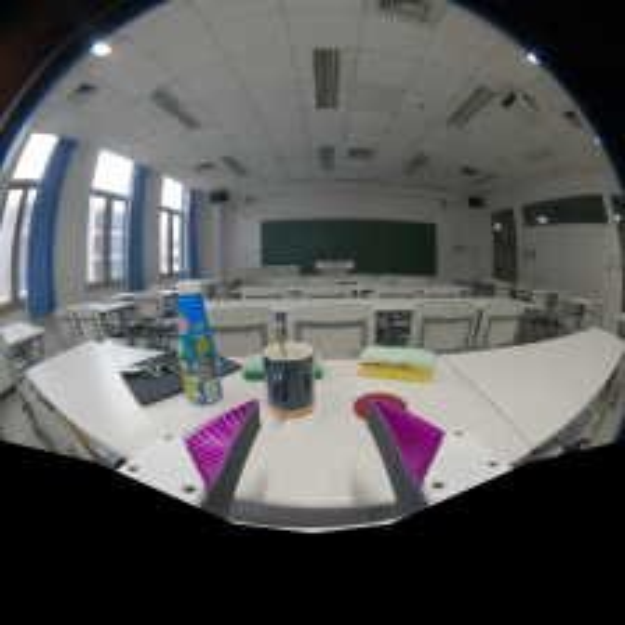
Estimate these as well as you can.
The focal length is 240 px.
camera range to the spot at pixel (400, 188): 239.4 inches
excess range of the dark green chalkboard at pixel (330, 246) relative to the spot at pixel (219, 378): 236.4 inches
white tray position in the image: not in frame
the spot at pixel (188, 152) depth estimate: 126.6 inches
